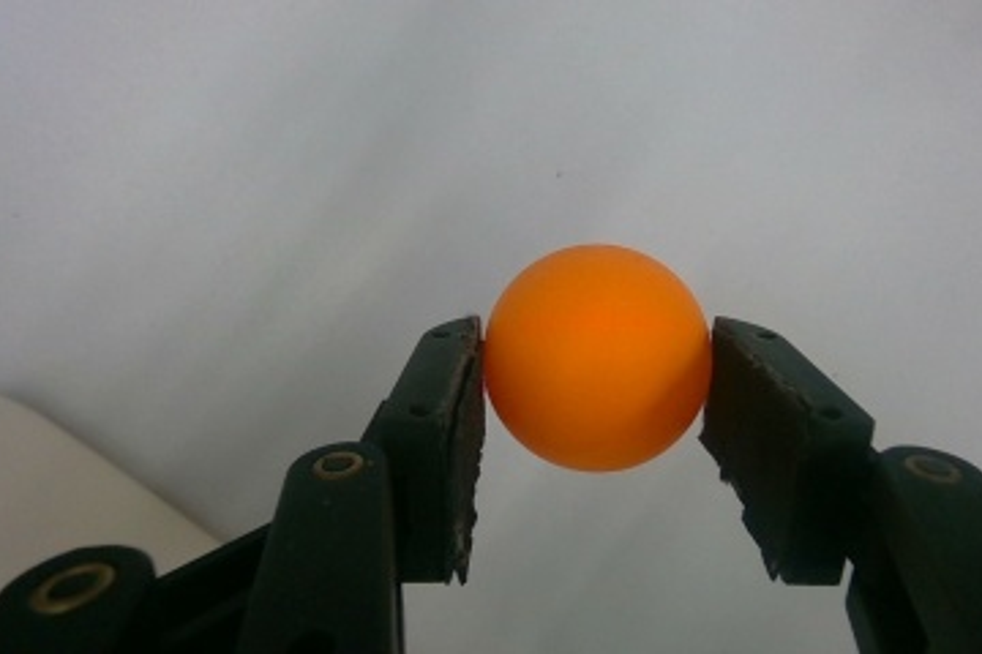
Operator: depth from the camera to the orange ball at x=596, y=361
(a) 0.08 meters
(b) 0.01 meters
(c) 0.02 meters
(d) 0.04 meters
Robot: a
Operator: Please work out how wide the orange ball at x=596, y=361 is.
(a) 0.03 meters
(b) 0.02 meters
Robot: a
